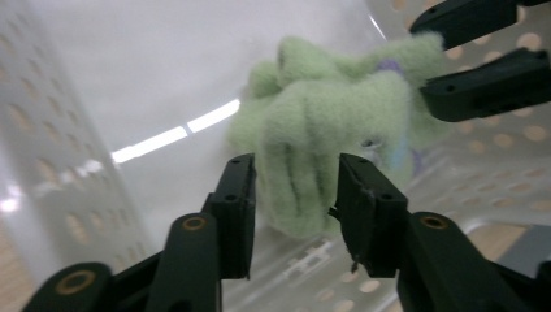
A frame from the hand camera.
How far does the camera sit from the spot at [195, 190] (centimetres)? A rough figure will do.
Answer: 15 cm
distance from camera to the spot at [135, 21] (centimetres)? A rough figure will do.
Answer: 15 cm
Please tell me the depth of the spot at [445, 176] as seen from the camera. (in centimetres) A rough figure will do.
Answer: 19 cm
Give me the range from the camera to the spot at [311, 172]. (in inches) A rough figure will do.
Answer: 5 in
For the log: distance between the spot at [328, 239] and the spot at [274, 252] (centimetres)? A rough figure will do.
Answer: 3 cm
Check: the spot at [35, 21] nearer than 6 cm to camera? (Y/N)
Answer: N
